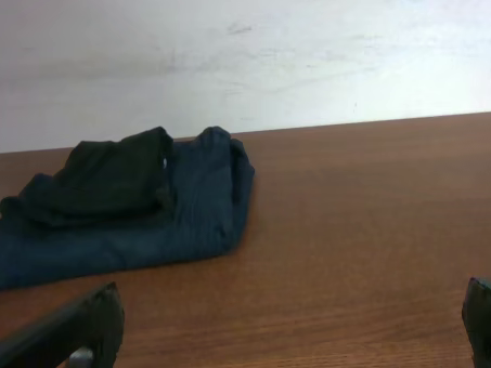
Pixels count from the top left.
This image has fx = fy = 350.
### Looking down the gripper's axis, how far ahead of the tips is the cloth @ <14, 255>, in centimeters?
18.3 cm.

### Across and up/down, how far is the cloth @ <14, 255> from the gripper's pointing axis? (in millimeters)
Left: 259 mm and down: 137 mm.

